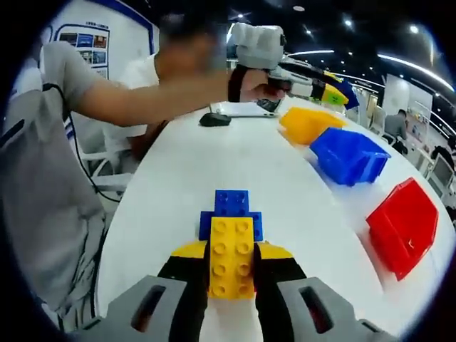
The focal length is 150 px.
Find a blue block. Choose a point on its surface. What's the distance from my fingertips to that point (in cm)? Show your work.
Where the fingertips would meet: pixel (243, 233), depth ~ 12.8 cm
Blue block: pixel (231, 202), depth ~ 13.3 cm
Ahead = object depth - fingertip depth = 13.3 - 12.8 = 0.5 cm
Right of the fingertips ~ -1.0 cm
Down from the fingertips ~ -2.8 cm
Straight-line distance = sqrt(ahead**2 + right**2 + down**2) = sqrt(0.5**2 + (-1.0)**2 + (-2.8)**2) = 3.0 cm
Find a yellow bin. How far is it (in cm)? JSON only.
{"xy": [304, 125], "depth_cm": 34.1}
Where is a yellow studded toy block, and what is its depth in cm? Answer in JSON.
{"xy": [231, 233], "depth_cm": 10.3}
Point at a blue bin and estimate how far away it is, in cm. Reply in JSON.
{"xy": [352, 159], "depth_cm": 20.1}
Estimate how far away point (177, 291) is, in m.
0.047
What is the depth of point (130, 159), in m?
0.524
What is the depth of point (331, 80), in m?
0.183
